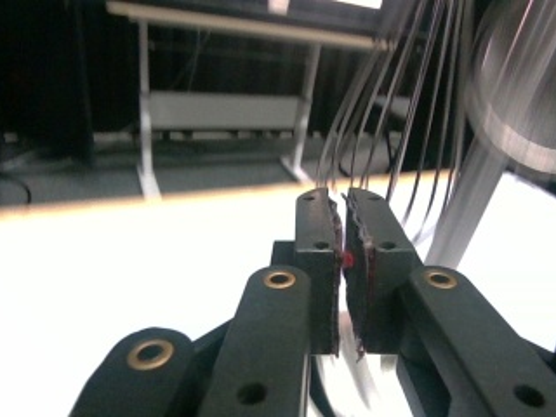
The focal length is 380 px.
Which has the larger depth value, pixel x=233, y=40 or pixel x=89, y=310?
The farther one is pixel x=233, y=40.
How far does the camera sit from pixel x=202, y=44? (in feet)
The depth is 5.8 ft.
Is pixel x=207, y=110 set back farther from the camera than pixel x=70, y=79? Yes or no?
yes
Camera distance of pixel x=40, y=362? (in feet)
Approximately 0.8 ft.
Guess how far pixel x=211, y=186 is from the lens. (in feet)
I'd say 5.7 ft.
